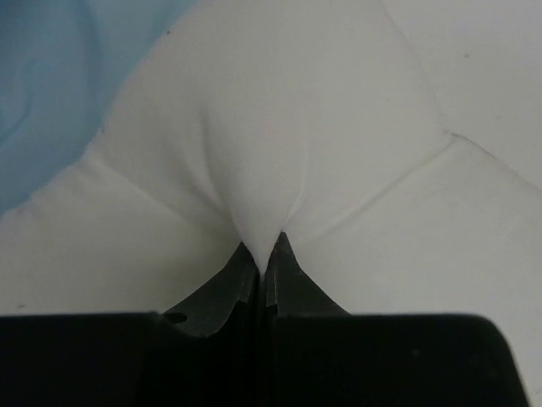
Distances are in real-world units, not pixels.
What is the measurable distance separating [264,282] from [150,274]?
0.118 metres

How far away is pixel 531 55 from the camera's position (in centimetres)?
33.7

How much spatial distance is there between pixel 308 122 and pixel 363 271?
0.091 m

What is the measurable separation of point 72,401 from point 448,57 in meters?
0.372

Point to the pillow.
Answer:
(280, 128)

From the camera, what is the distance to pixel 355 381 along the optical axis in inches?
1.21

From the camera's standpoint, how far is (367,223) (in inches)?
9.07

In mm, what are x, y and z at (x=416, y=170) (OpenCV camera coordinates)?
(90, -20, 243)

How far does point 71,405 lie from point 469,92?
0.370 metres

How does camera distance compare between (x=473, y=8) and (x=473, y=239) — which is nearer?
(x=473, y=239)

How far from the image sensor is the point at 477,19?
336mm

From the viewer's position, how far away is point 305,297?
0.086 meters

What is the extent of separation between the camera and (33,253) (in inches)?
8.37

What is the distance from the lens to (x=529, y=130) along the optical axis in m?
0.333

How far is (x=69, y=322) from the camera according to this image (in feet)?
0.114

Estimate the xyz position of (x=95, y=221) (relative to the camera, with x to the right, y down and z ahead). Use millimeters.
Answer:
(-91, 9, 208)

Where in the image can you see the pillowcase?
(38,68)

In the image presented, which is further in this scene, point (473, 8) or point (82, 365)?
point (473, 8)

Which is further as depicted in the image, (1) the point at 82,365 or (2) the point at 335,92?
(2) the point at 335,92
